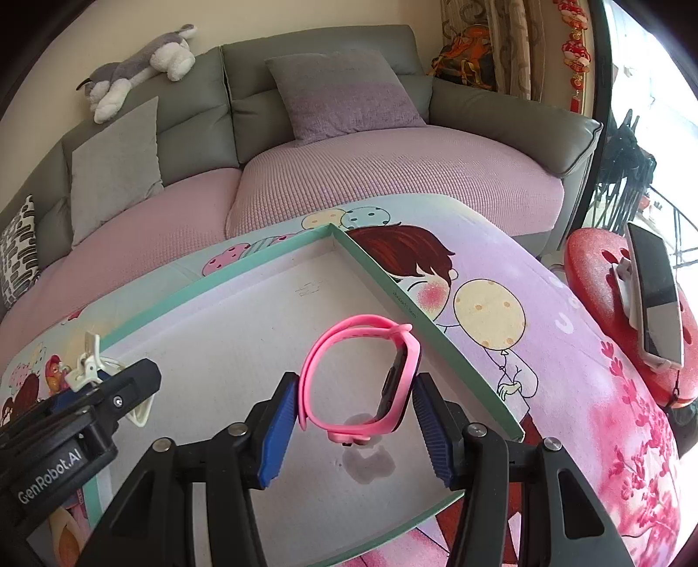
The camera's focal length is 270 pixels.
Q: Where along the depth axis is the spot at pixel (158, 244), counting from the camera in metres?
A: 0.368
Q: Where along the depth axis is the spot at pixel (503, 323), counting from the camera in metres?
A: 0.178
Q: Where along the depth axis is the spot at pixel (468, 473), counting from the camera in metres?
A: 0.062
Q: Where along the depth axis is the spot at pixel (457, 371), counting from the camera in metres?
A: 0.147
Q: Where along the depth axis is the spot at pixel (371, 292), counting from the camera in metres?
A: 0.217
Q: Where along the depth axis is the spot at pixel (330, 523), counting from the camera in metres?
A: 0.111
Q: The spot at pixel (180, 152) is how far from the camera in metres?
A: 0.612
